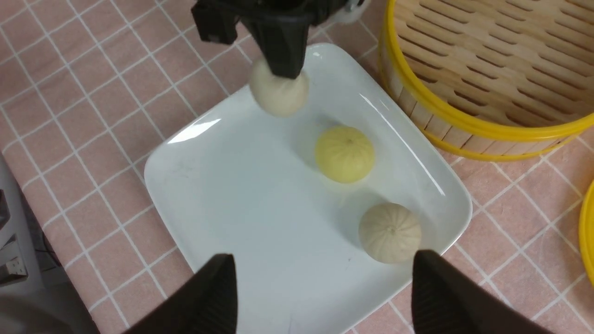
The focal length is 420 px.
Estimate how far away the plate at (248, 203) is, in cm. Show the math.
Real size ≈ 24.9 cm
Edges: (232, 95), (382, 303)
Size in the image = √((382 − 232)² + (303 − 95)²) = 256 px
Distance from the camera = focal length × real size ÷ size in the image = 420 × 24.9 ÷ 256 = 40.9 cm
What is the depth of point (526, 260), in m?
0.38
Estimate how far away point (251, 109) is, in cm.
43.8
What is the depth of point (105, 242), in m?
0.41
